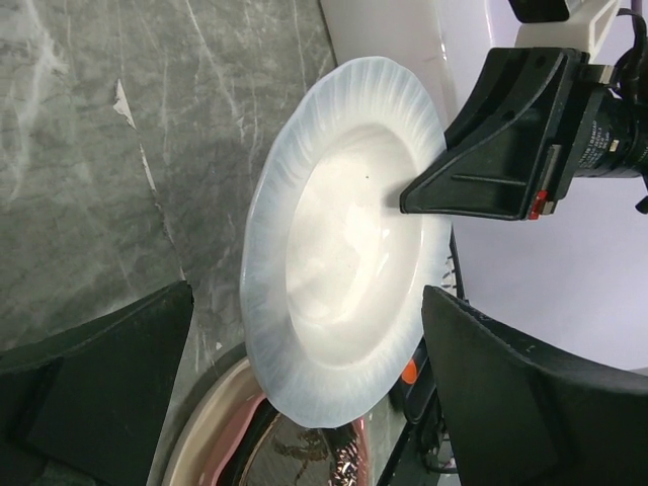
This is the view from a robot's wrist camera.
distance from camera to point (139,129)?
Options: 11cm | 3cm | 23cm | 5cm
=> 23cm
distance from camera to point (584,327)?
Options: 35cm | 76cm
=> 76cm
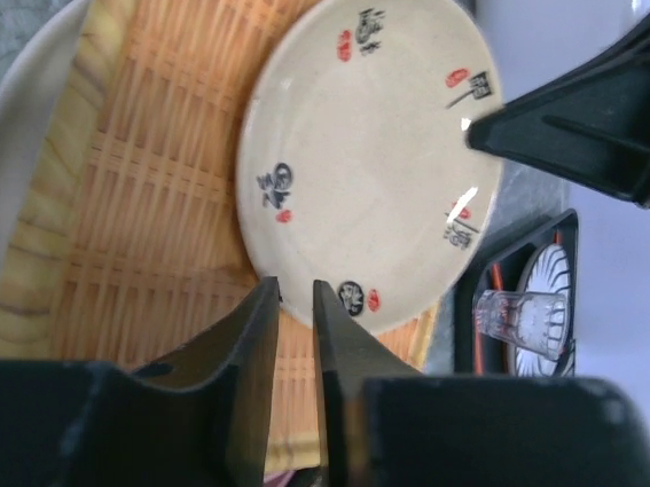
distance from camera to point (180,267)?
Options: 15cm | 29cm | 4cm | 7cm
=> 15cm
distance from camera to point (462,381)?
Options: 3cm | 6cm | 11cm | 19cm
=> 3cm
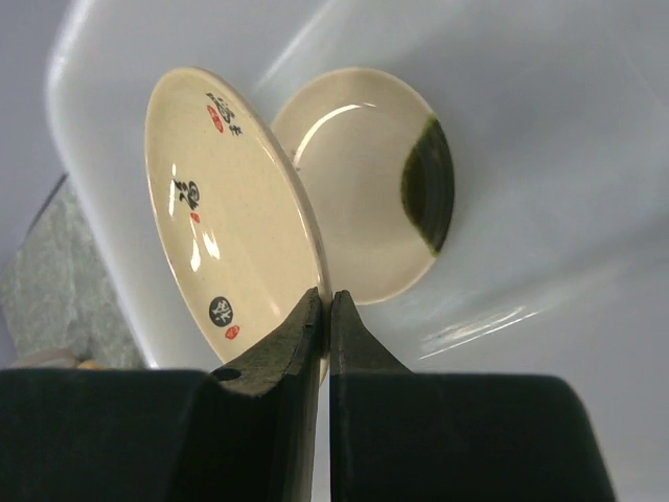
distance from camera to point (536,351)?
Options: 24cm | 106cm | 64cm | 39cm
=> 24cm
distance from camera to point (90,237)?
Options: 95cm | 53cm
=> 53cm
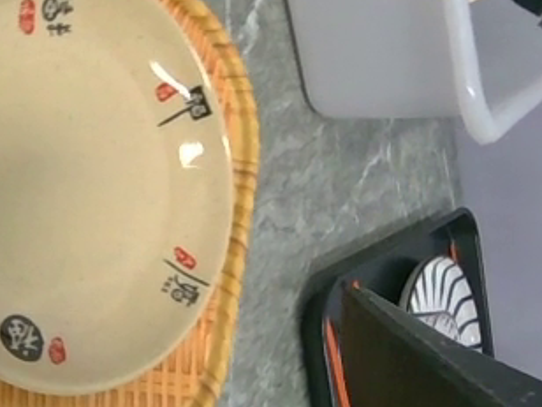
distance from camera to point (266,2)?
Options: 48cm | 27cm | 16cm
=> 48cm
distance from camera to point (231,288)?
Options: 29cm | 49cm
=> 29cm
